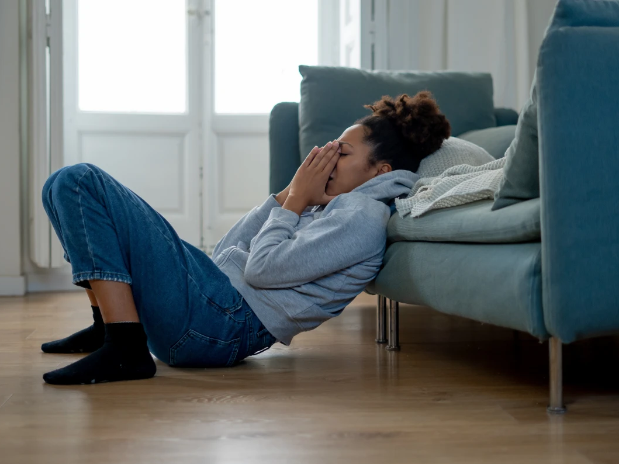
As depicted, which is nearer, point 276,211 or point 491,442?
point 491,442

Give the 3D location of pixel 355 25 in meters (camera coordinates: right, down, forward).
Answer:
(0.24, -1.08, 3.66)

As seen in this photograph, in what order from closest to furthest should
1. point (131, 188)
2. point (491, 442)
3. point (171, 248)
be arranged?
point (491, 442) < point (171, 248) < point (131, 188)

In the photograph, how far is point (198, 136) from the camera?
3.70 meters

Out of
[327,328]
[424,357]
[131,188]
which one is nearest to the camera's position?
[424,357]

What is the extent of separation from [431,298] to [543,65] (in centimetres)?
52

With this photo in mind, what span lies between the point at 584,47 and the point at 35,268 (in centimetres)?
281

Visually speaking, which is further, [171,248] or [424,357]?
[424,357]

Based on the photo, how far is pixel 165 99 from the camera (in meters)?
3.71

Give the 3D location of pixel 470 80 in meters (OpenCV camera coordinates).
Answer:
(0.58, -0.55, 2.54)

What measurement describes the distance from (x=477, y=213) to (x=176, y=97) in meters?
2.73

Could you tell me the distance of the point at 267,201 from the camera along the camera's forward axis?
1.58 m

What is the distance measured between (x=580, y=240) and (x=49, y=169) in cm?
260

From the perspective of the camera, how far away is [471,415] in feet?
3.78

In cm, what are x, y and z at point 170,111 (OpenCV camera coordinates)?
(-73, -63, 369)

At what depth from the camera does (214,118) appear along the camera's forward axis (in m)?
3.71

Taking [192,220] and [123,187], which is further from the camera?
[192,220]

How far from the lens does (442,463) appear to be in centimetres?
92

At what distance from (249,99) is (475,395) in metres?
2.82

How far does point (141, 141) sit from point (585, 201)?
2.90 m

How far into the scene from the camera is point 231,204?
3.76 meters

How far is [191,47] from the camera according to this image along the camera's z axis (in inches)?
145

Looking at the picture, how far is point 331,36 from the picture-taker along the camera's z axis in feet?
13.0
